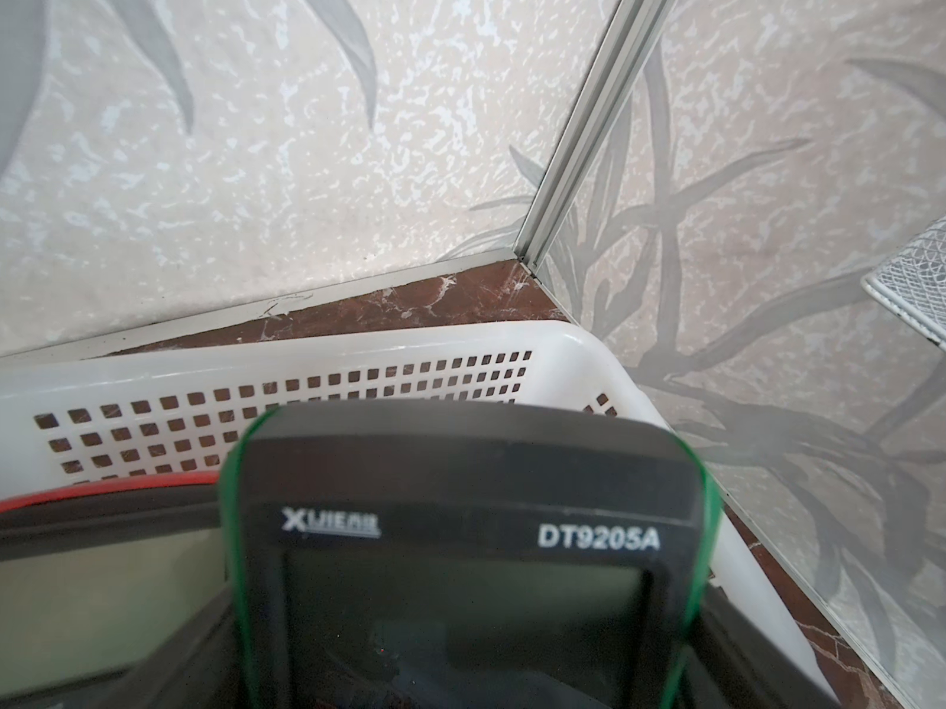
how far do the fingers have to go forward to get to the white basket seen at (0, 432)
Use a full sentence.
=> The white basket seen at (0, 432) lies ahead of the gripper tips, along the gripper axis, by 6.5 centimeters.
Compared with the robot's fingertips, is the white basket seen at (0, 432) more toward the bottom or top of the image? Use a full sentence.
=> The white basket seen at (0, 432) is nearer the top of the image than the robot's fingertips.
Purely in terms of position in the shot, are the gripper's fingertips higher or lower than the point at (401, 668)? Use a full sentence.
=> In the shot, the gripper's fingertips appear higher than the point at (401, 668).
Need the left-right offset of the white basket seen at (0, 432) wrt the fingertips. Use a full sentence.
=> The horizontal offset in the image from the tool tip to the white basket seen at (0, 432) is 18.3 centimeters to the left.
